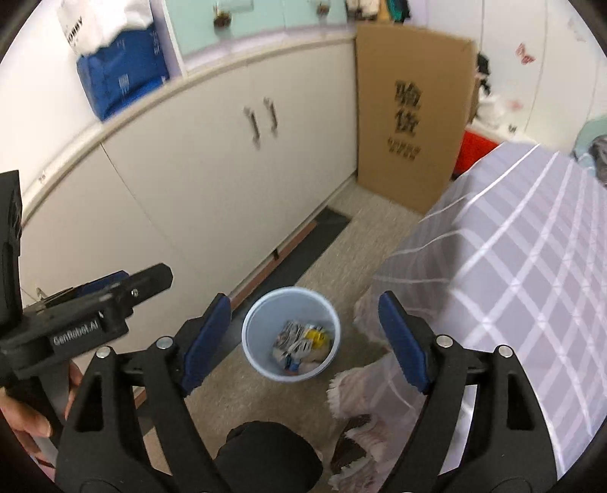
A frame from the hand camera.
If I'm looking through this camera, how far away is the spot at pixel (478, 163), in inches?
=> 7.2 in from the camera.
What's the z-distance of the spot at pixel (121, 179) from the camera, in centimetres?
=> Somewhere near 36.1 cm.
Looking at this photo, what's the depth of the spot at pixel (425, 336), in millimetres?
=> The camera is 74 mm from the spot at pixel (425, 336).
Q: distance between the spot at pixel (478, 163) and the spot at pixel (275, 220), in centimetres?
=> Approximately 72.4 cm.
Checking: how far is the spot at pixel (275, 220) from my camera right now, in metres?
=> Looks like 0.848 m.
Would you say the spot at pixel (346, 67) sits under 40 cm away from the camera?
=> No
